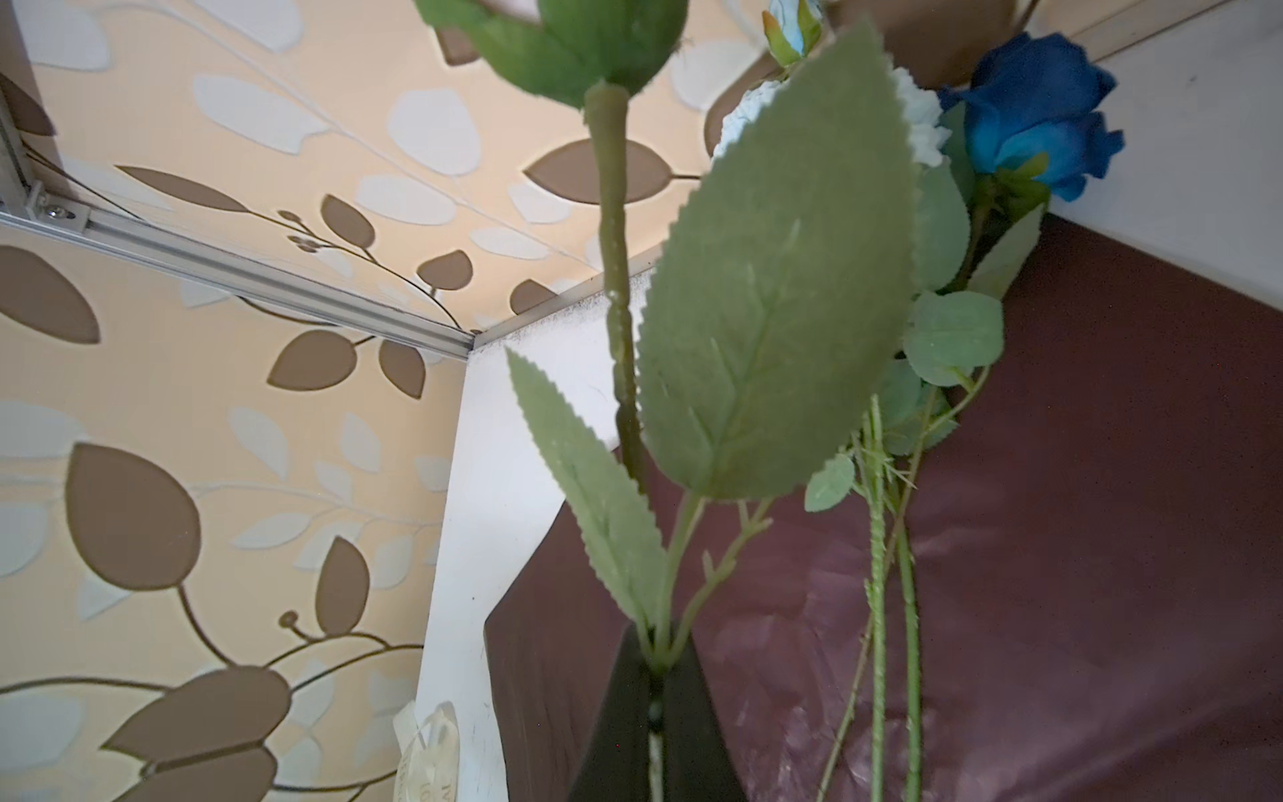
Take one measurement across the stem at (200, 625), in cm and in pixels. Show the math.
Actual size ≈ 9.1 cm
Edges: (177, 592), (227, 665)
Size in the image = sqrt((227 - 177)^2 + (665 - 592)^2) = 88 px
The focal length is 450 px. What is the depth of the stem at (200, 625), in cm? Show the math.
Depth = focal length * actual size / size in the image = 450 * 9.1 / 88 = 46.5 cm
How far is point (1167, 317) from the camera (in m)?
0.180
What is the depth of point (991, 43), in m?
0.246
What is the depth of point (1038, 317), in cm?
20.9
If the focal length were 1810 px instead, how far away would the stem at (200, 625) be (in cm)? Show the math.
Depth = focal length * actual size / size in the image = 1810 * 9.1 / 88 = 187.2 cm
